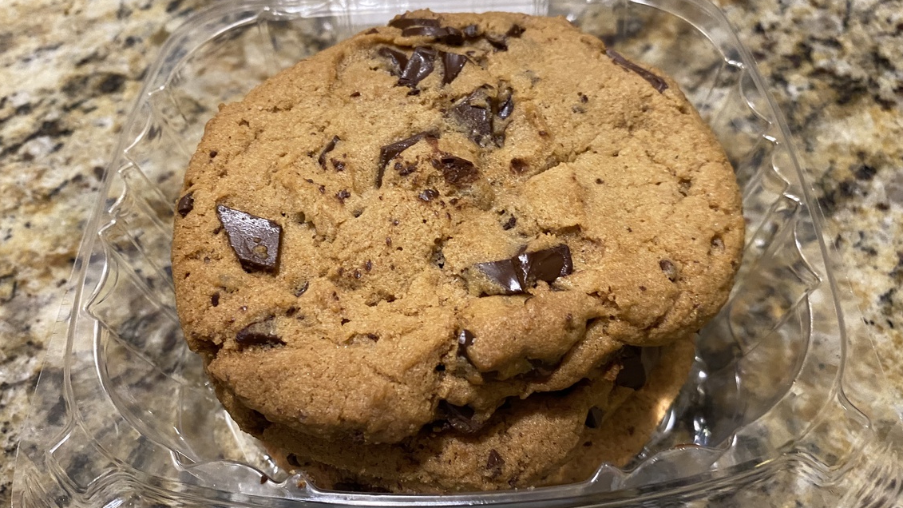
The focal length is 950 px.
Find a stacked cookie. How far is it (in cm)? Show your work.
Position in the image: (453, 253)
Edge pixels: (177, 296), (738, 211)
Size in pixels = sqrt((738 - 177)^2 + (296 - 211)^2) = 567 px
Real size: about 10.2 cm
Depth = focal length * real size / size in pixels = 950 * 10.2 / 567 = 17.1 cm
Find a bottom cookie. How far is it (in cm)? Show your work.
Position in the image: (506, 436)
Edge pixels: (287, 468), (682, 385)
Size in pixels = sqrt((682 - 287)^2 + (468 - 385)^2) = 404 px
Real size: about 7.1 cm
Depth = focal length * real size / size in pixels = 950 * 7.1 / 404 = 16.7 cm
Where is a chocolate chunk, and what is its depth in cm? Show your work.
Position in the image: (528, 268)
Edge pixels: (485, 277), (571, 259)
Size in pixels = sqrt((571 - 485)^2 + (277 - 259)^2) = 88 px
Real size: about 1.5 cm
Depth = focal length * real size / size in pixels = 950 * 1.5 / 88 = 16.2 cm
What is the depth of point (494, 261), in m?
0.163
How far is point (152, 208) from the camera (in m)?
0.207
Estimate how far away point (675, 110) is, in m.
0.187
